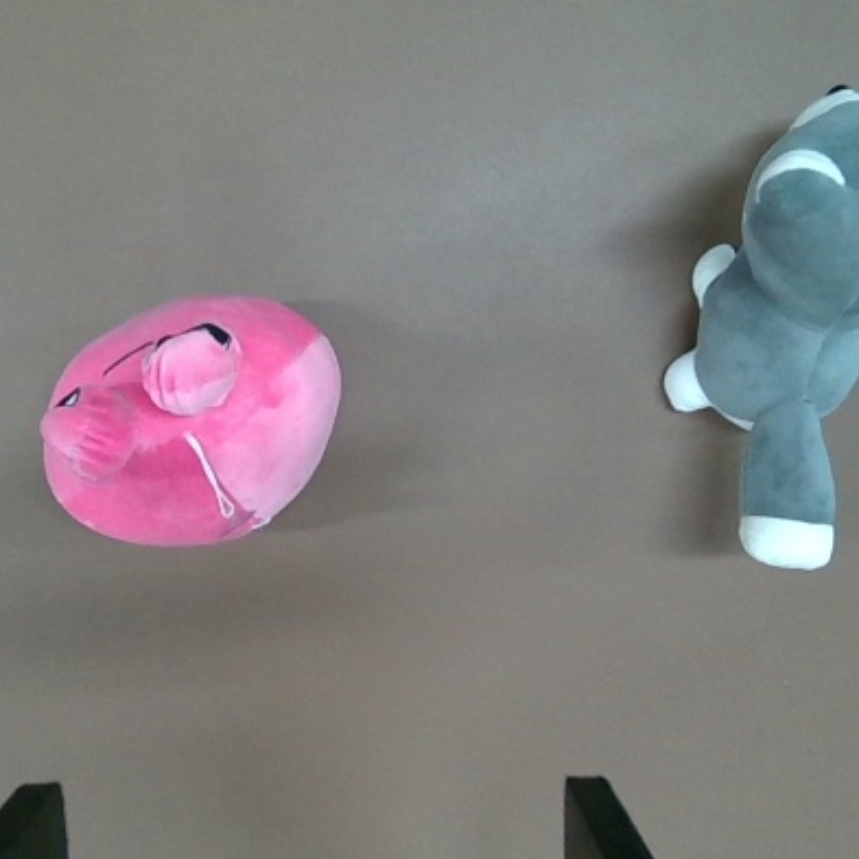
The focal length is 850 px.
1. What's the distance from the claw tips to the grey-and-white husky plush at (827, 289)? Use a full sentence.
The distance from the fingertips to the grey-and-white husky plush at (827, 289) is 41.5 centimeters.
